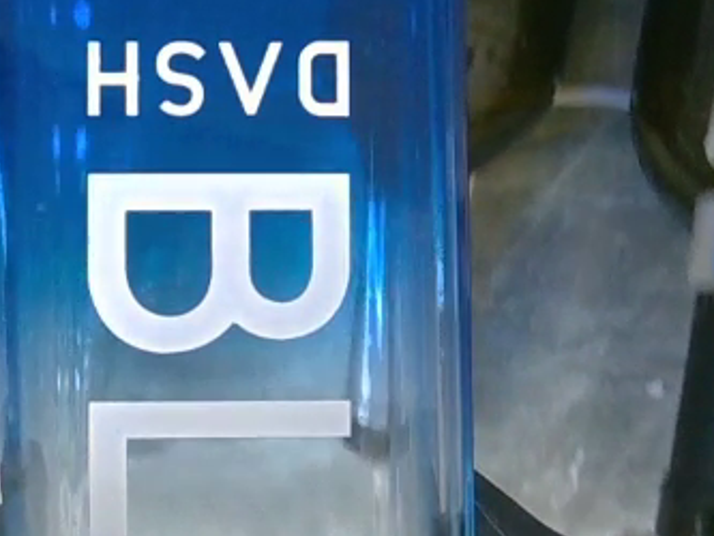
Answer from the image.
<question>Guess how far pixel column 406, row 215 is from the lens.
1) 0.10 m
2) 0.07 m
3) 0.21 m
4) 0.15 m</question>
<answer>1</answer>
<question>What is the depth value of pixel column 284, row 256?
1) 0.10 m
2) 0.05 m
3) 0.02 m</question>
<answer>1</answer>
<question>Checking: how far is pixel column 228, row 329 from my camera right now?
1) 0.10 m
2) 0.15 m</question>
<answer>1</answer>
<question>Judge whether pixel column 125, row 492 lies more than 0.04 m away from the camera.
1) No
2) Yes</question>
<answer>2</answer>
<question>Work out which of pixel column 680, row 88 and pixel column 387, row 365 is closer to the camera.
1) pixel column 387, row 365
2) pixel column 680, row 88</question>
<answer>1</answer>
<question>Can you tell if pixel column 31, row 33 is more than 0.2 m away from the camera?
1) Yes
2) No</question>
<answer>2</answer>
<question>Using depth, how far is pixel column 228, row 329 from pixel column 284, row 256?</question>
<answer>0.01 m</answer>
